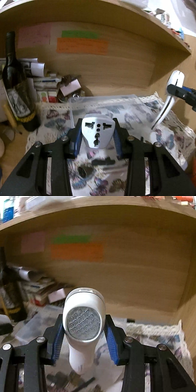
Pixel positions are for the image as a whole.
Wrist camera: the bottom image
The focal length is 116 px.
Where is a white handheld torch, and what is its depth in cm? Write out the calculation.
Location: (84, 326)
Edges: (64, 329), (101, 332)
Span in the image = sqrt((101 - 64)**2 + (332 - 329)**2) = 37 px
Actual span ~ 3.3 cm
Distance from the camera = focal length * actual span / span in the image = 116 * 3.3 / 37 = 10.3 cm
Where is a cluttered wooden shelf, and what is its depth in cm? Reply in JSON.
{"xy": [105, 209], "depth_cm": 15.2}
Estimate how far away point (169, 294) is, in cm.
33.5
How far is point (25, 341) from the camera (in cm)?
22.8
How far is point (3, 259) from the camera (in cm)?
31.8
